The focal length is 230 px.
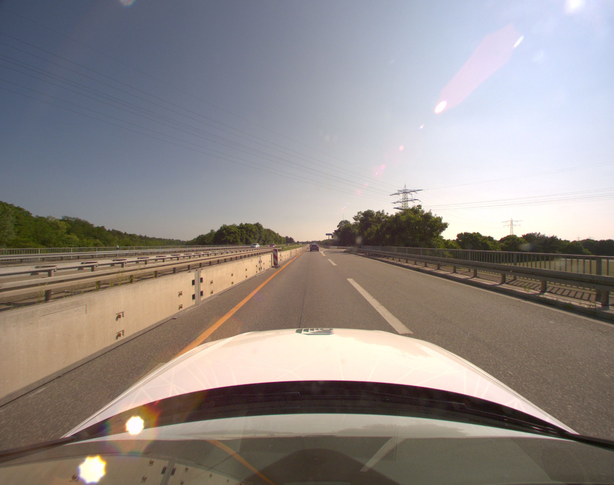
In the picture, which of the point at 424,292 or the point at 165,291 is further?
the point at 424,292

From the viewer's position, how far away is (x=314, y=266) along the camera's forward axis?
600 inches

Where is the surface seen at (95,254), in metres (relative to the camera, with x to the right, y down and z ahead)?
(-20.84, 1.29, 22.21)

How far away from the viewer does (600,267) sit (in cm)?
597

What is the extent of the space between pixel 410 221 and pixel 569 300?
68.8 feet

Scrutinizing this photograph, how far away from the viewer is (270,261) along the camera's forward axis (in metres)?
13.7

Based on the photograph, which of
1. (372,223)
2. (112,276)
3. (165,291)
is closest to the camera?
(165,291)

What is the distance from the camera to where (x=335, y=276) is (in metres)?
10.4

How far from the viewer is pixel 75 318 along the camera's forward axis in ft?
9.45

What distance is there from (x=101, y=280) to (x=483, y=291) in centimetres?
1153

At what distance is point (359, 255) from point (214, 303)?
2272 centimetres

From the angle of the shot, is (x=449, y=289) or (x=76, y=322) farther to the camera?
(x=449, y=289)

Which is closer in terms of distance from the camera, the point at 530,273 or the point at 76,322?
the point at 76,322

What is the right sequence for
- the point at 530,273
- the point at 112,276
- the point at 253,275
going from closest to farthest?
the point at 530,273 → the point at 112,276 → the point at 253,275

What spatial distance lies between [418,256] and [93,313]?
1359 centimetres

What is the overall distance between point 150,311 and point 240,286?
413 centimetres

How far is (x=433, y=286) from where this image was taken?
769cm

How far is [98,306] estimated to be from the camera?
319cm

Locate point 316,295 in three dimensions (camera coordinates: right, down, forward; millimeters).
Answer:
(138, 1583, 6717)

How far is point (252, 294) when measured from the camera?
6.89 m

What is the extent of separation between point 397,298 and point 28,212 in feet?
336

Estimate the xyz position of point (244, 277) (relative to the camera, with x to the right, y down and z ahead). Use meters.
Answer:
(-2.68, 1.44, 9.18)

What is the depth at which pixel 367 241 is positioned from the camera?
38570 millimetres
